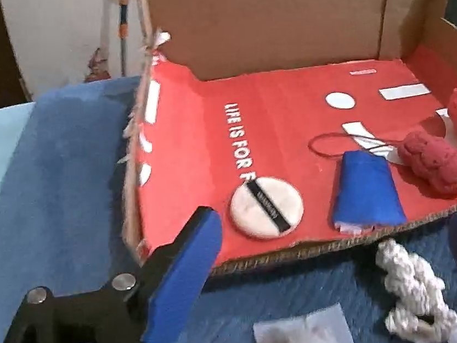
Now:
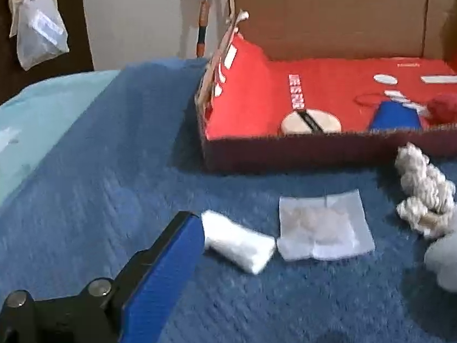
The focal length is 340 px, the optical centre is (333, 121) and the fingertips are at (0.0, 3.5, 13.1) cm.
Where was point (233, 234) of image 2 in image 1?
out of view
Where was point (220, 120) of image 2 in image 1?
[153, 213]
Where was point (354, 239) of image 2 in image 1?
out of view
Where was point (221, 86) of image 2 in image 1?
[148, 160]
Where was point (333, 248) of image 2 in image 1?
out of view
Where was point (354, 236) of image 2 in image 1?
out of view
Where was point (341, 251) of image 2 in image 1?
out of view
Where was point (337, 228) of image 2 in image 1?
out of view
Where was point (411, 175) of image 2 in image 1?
[398, 284]
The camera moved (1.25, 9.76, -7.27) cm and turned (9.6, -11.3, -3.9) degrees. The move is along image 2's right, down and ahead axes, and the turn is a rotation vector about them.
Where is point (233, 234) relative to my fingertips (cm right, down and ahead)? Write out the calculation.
Match in image 1: out of view, so can't triangulate
Estimated depth ≈ 18.6 cm
Right of the camera ≈ -5.8 cm
Down from the camera ≈ 6.6 cm
From the fingertips = (right, down, depth) - fingertips = (-5.8, 6.6, 18.6) - (0.0, 3.5, 13.1) = (-5.8, 3.1, 5.5) cm
Between the fingers? no
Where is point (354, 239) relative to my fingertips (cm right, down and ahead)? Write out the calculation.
Match in image 1: out of view, so can't triangulate
Estimated depth ≈ 19.7 cm
Right of the camera ≈ 1.3 cm
Down from the camera ≈ 7.1 cm
From the fingertips = (right, down, depth) - fingertips = (1.3, 7.1, 19.7) - (0.0, 3.5, 13.1) = (1.3, 3.6, 6.6) cm
Between the fingers? no
